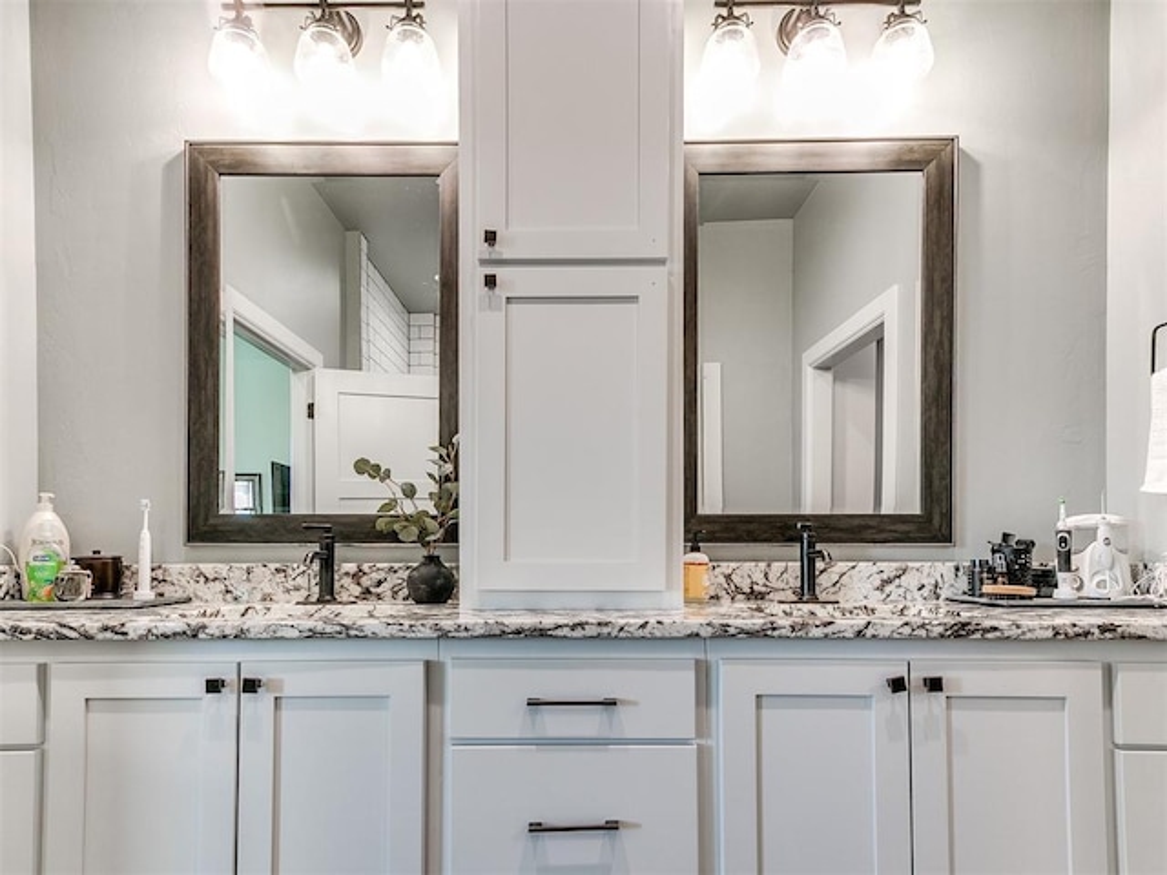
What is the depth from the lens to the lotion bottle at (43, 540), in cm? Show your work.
Opposite edges: (43, 491), (43, 602)
Physical size across the line of sight ~ 26.4 cm
Size in pixels = 602 - 491 = 111 px
Focal length ~ 870 px
Depth = focal length * physical size / size in pixels = 870 * 26.4 / 111 = 206.9 cm
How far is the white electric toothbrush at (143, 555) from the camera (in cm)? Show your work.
Opposite edges: (144, 498), (143, 600)
Physical size across the line of sight ~ 24.5 cm
Size in pixels = sqrt((144 - 143)**2 + (600 - 498)**2) = 102 px
Depth = focal length * physical size / size in pixels = 870 * 24.5 / 102 = 209.0 cm
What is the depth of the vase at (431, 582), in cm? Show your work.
Opposite edges: (431, 553), (431, 605)
Physical size across the line of sight ~ 11.8 cm
Size in pixels = 605 - 553 = 52 px
Depth = focal length * physical size / size in pixels = 870 * 11.8 / 52 = 197.4 cm
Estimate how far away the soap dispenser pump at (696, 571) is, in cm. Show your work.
Opposite edges: (697, 530), (697, 602)
Physical size across the line of sight ~ 16.9 cm
Size in pixels = 602 - 530 = 72 px
Depth = focal length * physical size / size in pixels = 870 * 16.9 / 72 = 204.2 cm
